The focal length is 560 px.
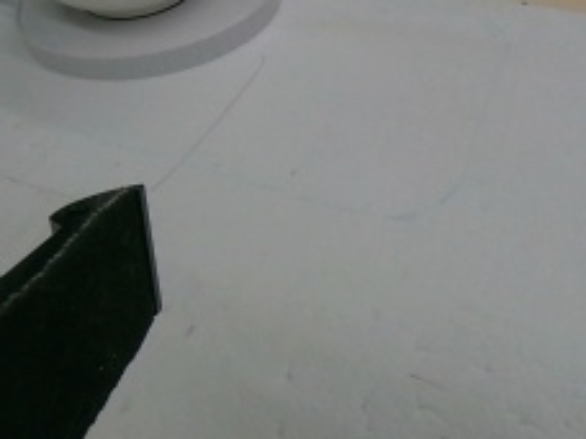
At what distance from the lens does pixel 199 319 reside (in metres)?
0.221

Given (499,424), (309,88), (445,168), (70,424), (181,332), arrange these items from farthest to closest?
(309,88), (445,168), (181,332), (499,424), (70,424)

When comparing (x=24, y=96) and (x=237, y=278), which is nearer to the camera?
(x=237, y=278)

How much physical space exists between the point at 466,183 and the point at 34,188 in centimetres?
20.2

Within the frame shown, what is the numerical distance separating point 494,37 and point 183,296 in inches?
9.09

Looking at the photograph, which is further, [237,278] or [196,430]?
[237,278]

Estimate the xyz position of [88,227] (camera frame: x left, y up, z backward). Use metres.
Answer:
(0.026, -0.001, -0.077)

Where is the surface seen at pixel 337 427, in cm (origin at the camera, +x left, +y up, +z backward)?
(-1.6, -6.9, -18.8)

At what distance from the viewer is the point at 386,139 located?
0.887 feet

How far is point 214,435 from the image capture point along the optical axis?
0.192 m

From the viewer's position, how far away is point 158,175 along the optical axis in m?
0.274

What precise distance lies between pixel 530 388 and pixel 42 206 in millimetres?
221

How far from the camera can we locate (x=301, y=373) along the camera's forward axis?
20.2 centimetres

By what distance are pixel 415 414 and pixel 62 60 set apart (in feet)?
0.896

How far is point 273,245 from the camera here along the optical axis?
9.39 inches

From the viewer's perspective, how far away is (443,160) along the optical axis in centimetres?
25.7

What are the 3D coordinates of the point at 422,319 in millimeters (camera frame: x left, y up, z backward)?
(-49, -38, -208)

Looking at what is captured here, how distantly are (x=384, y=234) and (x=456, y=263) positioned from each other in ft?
0.106

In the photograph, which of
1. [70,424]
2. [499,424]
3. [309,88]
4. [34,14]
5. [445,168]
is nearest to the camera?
[70,424]

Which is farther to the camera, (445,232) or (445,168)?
(445,168)

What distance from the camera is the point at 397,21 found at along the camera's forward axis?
33.8 cm

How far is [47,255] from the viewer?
0.071 m

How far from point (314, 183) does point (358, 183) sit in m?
0.020
